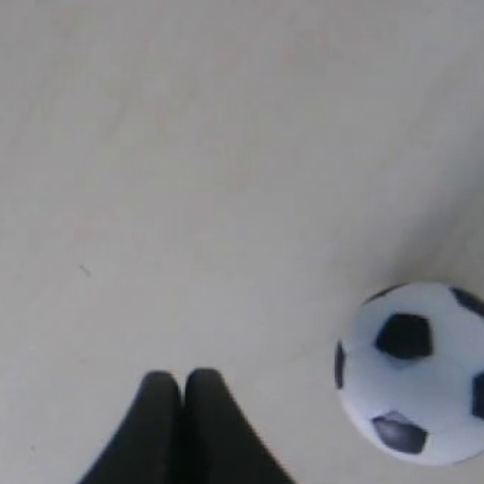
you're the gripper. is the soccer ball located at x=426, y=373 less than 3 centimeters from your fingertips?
nope
